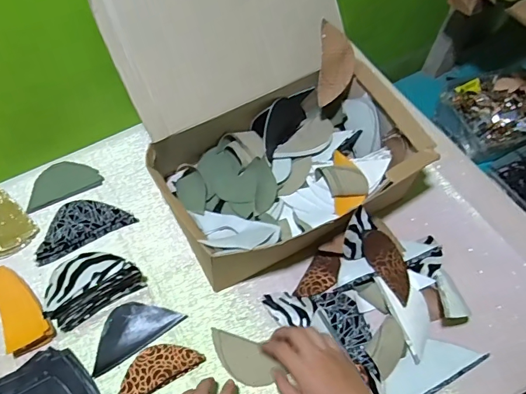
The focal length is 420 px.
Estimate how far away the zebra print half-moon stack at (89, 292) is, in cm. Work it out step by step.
Endpoints: (46, 317), (135, 265)
Physical size: about 13.4 cm
Size in the image = sqrt((135 - 46)^2 + (317 - 265)^2) = 103 px
Distance = focal length * physical size / size in the image = 420 * 13.4 / 103 = 54.6 cm
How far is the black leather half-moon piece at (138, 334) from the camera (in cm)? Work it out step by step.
Endpoints: (92, 376), (184, 314)
Physical size: about 14.4 cm
Size in the image = sqrt((184 - 92)^2 + (376 - 314)^2) = 111 px
Distance = focal length * physical size / size in the image = 420 * 14.4 / 111 = 54.5 cm
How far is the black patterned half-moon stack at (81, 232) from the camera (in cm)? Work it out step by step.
Endpoints: (35, 261), (133, 215)
Physical size: about 16.0 cm
Size in the image = sqrt((133 - 35)^2 + (261 - 215)^2) = 108 px
Distance = focal length * physical size / size in the image = 420 * 16.0 / 108 = 62.2 cm
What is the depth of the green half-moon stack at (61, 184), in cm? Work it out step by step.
Endpoints: (26, 209), (104, 178)
Physical size: about 13.1 cm
Size in the image = sqrt((104 - 26)^2 + (209 - 178)^2) = 84 px
Distance = focal length * physical size / size in the image = 420 * 13.1 / 84 = 65.5 cm
